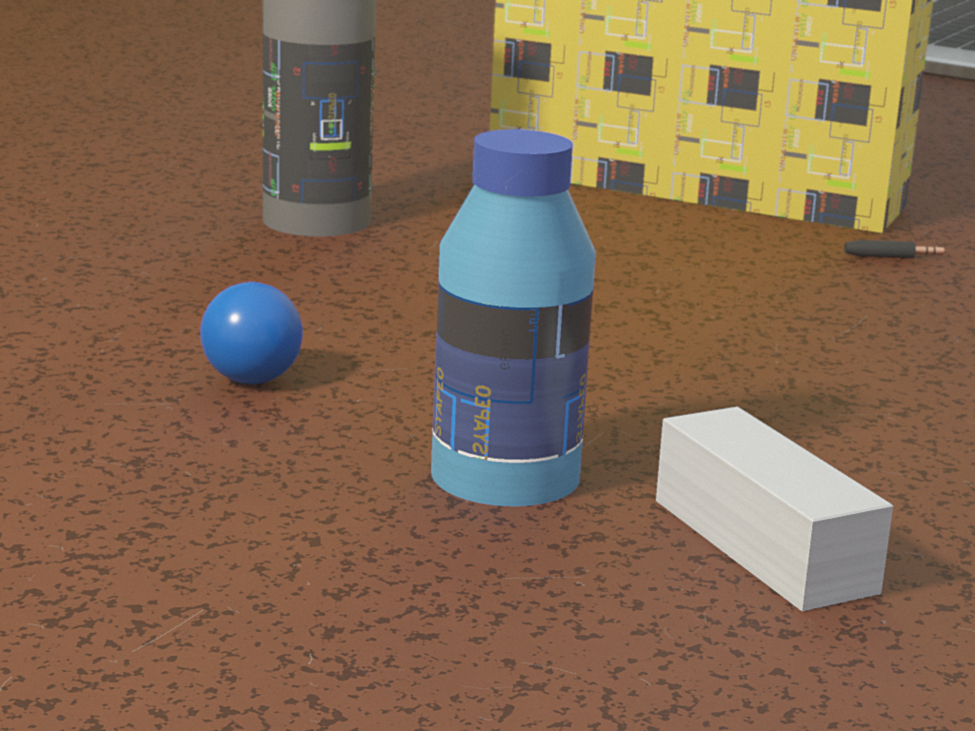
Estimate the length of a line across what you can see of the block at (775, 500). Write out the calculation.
True size ≈ 3.9 cm
Edges: (737, 561), (806, 451)
Apparent size = √((806 - 737)² + (561 - 451)²) = 130 px
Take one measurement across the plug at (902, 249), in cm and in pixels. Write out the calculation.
True size ≈ 4.6 cm
Edges: (844, 247), (943, 251)
Apparent size = √((943 - 844)² + (251 - 247)²) = 99 px
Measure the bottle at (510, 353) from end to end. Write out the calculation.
True size ≈ 11.6 cm
Edges: (501, 504), (525, 130)
Apparent size = √((525 - 501)² + (504 - 130)²) = 375 px
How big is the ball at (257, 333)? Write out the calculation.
True size ≈ 3.5 cm
Edges: (201, 333), (302, 333)
Apparent size = 302 - 201 = 101 px
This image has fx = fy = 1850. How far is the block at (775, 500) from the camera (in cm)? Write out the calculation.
Depth = focal length · true size / apparent size = 1850 · 3.9 / 130 = 55.5 cm
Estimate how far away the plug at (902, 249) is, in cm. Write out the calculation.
Depth = focal length · true size / apparent size = 1850 · 4.6 / 99 = 86.0 cm
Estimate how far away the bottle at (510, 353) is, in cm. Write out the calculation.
Depth = focal length · true size / apparent size = 1850 · 11.6 / 375 = 57.2 cm
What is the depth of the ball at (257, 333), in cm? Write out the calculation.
Depth = focal length · true size / apparent size = 1850 · 3.5 / 101 = 64.1 cm
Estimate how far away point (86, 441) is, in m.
0.610
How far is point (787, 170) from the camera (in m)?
0.890
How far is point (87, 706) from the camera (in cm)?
45.9
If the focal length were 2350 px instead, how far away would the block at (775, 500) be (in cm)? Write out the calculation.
Depth = focal length · true size / apparent size = 2350 · 3.9 / 130 = 70.5 cm
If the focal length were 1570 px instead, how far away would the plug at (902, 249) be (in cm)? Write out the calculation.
Depth = focal length · true size / apparent size = 1570 · 4.6 / 99 = 72.9 cm
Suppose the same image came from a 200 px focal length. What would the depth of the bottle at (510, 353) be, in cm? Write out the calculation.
Depth = focal length · true size / apparent size = 200 · 11.6 / 375 = 6.2 cm
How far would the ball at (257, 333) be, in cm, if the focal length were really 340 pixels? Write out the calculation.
Depth = focal length · true size / apparent size = 340 · 3.5 / 101 = 11.8 cm
